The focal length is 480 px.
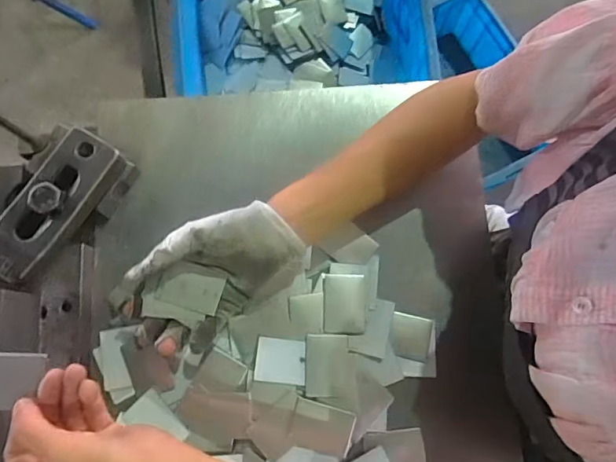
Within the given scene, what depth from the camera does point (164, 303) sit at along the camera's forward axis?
36.9 centimetres

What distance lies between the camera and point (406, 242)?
41.9 centimetres

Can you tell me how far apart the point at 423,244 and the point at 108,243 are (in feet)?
0.908

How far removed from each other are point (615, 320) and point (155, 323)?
30.2 cm

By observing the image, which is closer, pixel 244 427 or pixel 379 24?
pixel 244 427

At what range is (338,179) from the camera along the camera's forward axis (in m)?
0.360

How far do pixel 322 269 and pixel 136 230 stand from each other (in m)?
0.169

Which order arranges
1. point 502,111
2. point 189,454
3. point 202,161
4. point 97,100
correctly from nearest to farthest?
point 189,454, point 502,111, point 202,161, point 97,100

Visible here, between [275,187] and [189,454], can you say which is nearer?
[189,454]

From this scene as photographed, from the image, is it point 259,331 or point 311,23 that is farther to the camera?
point 311,23

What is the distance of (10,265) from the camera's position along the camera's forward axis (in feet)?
1.222

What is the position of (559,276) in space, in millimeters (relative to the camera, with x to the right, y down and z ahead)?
(143, 26, 272)

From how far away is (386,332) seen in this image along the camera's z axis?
399mm

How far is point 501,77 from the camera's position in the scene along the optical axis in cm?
33.1

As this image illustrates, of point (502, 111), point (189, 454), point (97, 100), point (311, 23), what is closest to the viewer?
point (189, 454)

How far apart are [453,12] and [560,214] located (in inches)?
43.55

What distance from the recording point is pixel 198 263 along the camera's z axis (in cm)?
37.8

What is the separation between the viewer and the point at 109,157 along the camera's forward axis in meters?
0.395

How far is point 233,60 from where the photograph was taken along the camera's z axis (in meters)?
0.693

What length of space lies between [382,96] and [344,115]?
4.0cm

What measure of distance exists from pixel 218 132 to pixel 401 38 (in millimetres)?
394

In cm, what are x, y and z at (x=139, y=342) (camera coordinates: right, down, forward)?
(-12.6, 8.3, 35.7)

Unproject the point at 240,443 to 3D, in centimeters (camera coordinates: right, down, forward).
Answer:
(-5.3, 16.7, 37.5)
